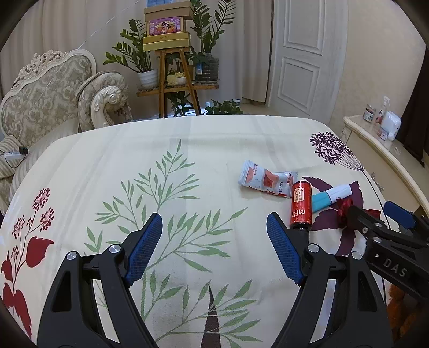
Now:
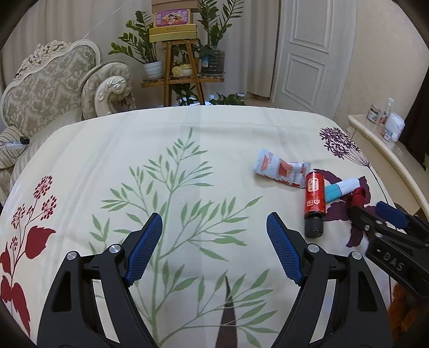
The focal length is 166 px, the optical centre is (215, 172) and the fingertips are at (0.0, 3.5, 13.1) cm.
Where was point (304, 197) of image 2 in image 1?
[290, 207]
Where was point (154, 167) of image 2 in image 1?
[143, 181]
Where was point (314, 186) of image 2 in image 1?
[300, 197]
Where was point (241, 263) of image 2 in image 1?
[224, 274]
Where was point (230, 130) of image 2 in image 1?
[218, 141]
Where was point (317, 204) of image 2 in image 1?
[302, 215]
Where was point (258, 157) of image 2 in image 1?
[243, 169]
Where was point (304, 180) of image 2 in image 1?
[290, 190]
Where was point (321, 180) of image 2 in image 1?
[308, 189]
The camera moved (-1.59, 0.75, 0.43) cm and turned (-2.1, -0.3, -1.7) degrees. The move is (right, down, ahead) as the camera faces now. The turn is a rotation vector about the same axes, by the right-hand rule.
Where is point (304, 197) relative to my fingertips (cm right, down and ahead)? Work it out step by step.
Match in image 1: (290, 207)
Lens distortion: too large to triangulate
Estimated depth ≈ 16.7 cm
Right of the camera ≈ 10.1 cm
Down from the camera ≈ 2.8 cm
Offset = (right, down, depth) - fingertips = (10.1, 2.8, 16.7) - (0.0, 3.5, 13.1) = (10.1, -0.7, 3.6) cm
If I closed now, would that point be between the fingertips? no
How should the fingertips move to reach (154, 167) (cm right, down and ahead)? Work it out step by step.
Match in image 1: (143, 181)
Lens distortion: too large to triangulate
Estimated depth ≈ 19.7 cm
Right of the camera ≈ -7.6 cm
Down from the camera ≈ -0.6 cm
Offset = (right, down, depth) - fingertips = (-7.6, -0.6, 19.7) - (0.0, 3.5, 13.1) = (-7.6, -4.1, 6.6) cm
If I closed now, would that point be between the fingertips? no
